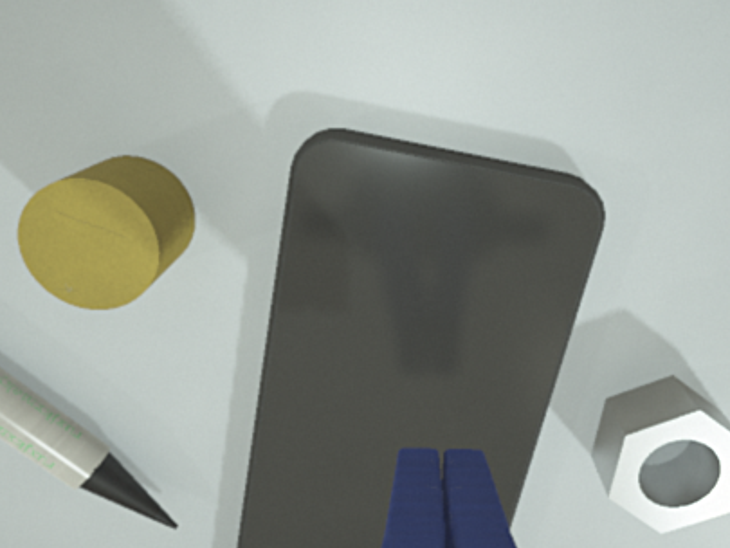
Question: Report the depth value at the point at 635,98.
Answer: 5.5 inches

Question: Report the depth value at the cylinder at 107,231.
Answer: 5.3 inches

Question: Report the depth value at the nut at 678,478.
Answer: 6.6 inches

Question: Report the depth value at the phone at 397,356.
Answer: 6.2 inches

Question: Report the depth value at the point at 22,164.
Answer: 6.1 inches

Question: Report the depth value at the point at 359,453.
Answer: 6.7 inches

